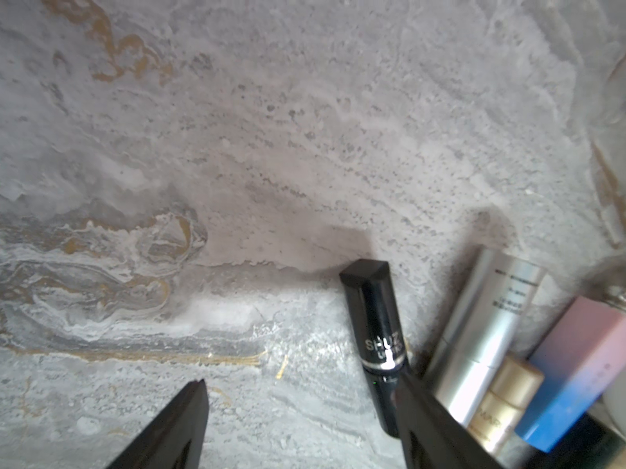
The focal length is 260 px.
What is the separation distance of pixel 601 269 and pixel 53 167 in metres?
0.238

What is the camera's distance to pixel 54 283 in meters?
0.099

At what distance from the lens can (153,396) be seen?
116mm

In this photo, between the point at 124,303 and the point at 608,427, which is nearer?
the point at 124,303

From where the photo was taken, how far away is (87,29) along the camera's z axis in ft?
0.276

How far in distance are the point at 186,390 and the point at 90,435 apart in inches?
3.22

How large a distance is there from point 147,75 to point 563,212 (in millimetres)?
177

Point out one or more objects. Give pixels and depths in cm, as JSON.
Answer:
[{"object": "black lipstick", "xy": [375, 325], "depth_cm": 10.2}]

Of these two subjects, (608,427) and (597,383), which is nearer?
(597,383)

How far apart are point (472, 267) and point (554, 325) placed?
0.058 metres

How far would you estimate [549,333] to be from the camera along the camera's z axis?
135 mm

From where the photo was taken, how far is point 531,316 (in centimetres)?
13.4

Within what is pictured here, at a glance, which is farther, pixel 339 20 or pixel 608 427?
pixel 608 427

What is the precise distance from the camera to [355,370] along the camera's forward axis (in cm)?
12.7

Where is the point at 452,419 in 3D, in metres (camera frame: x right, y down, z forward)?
(0.038, 0.047, 0.072)

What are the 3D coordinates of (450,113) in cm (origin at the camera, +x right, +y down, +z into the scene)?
(5.3, -4.4, 10.6)

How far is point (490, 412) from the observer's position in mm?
123

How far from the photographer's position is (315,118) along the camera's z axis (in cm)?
10.0
